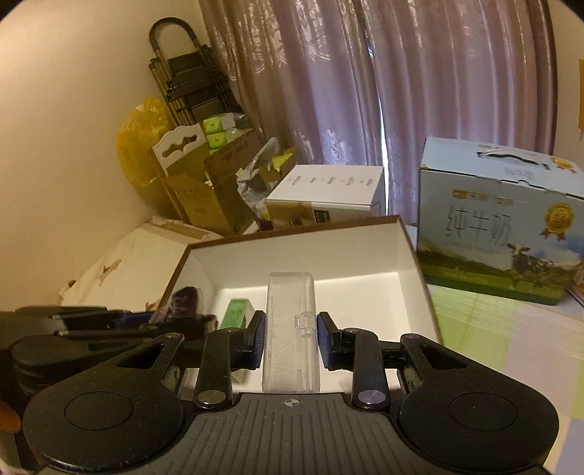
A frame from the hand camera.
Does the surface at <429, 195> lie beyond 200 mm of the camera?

yes

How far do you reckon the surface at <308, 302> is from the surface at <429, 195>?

255 mm

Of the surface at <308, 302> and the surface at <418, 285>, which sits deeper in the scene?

the surface at <418, 285>

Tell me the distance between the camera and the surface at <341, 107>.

1259 mm

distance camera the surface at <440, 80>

885 mm

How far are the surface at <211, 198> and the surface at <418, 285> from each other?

952 mm

